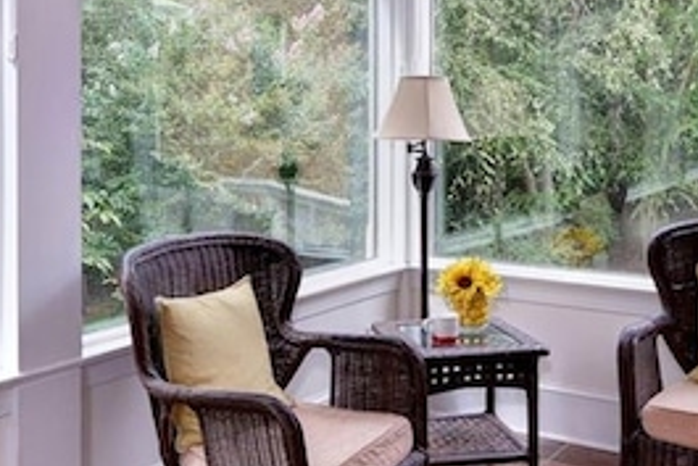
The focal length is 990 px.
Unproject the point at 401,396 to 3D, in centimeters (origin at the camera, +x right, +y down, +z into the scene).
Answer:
(16, 48, 302)

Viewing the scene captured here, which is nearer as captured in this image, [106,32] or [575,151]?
[106,32]

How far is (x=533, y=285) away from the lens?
406cm

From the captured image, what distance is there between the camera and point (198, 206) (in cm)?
335

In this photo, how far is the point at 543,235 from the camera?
13.5 feet

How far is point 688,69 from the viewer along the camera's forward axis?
373cm

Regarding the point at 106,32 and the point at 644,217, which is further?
the point at 644,217

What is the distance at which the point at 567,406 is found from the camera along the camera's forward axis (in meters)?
4.03

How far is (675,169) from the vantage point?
3.81 meters

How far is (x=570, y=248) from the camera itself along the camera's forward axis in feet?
13.3

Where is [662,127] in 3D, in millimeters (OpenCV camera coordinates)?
(1208, -410, 3811)

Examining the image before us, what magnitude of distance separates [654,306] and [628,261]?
9.5 inches

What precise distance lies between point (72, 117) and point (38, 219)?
302 mm

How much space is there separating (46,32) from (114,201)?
604 millimetres

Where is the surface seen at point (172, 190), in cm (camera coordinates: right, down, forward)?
(-58, -14, 324)

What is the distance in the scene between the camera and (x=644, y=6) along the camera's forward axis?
379cm

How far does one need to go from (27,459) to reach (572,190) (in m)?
2.35

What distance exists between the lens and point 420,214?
414 centimetres

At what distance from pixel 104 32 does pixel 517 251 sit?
2.04 m

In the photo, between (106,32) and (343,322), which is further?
(343,322)

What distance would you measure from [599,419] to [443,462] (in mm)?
782
